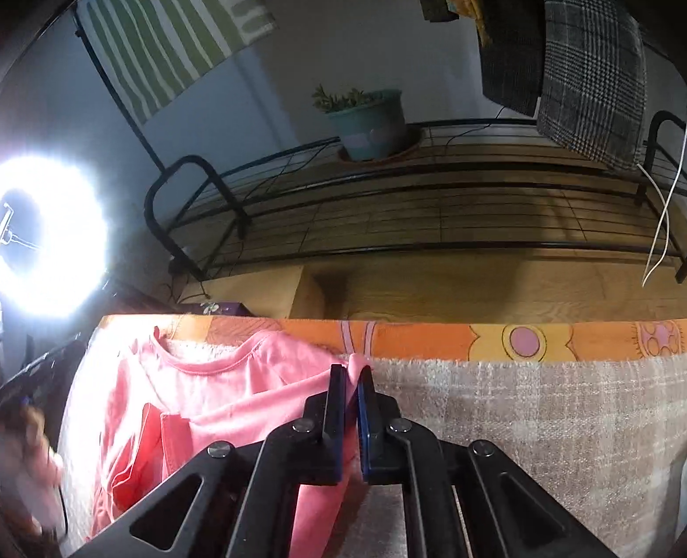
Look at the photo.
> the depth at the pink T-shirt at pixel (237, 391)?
About 5.8 in.
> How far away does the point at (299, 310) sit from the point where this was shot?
About 19.5 in.
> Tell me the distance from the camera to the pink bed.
Not in the image.
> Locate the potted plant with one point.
(368, 122)
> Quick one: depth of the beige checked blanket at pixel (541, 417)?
About 3.3 in.
